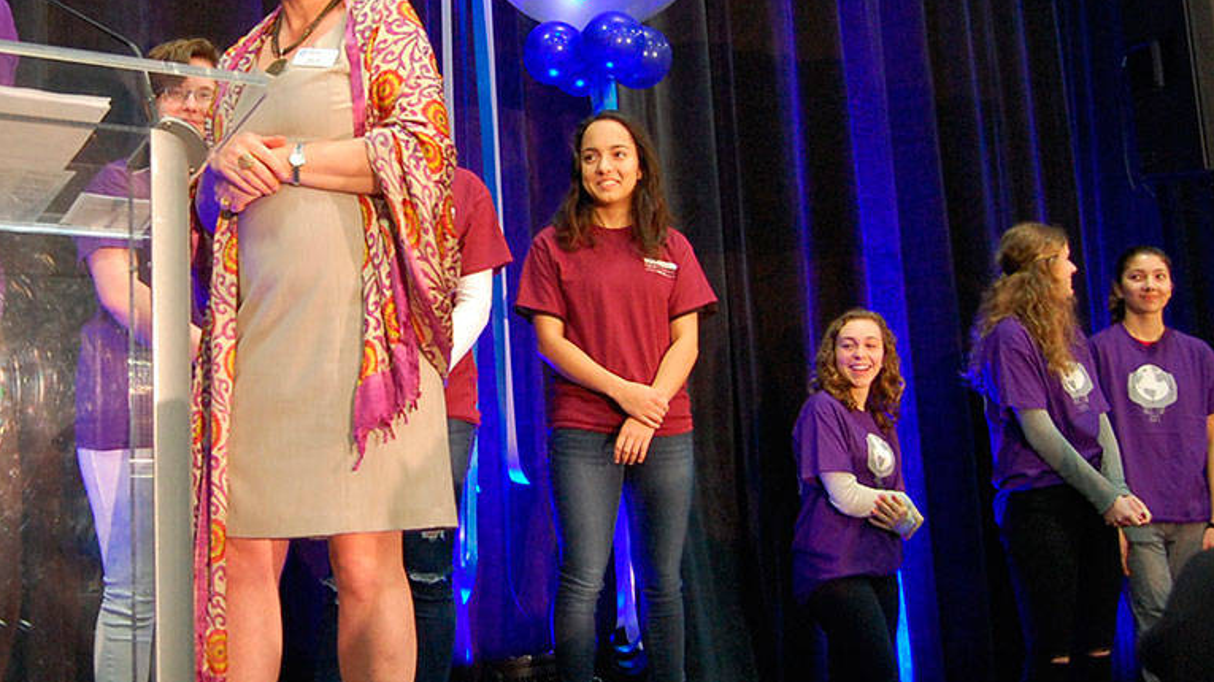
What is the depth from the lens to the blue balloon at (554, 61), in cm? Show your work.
Edge pixels: (560, 21), (560, 90)
Actual span across the line of sight ~ 17.3 cm
Span in pixels = 90 - 21 = 69 px
Focal length ~ 1540 px
Distance from the camera = focal length * actual span / span in pixels = 1540 * 17.3 / 69 = 386.1 cm
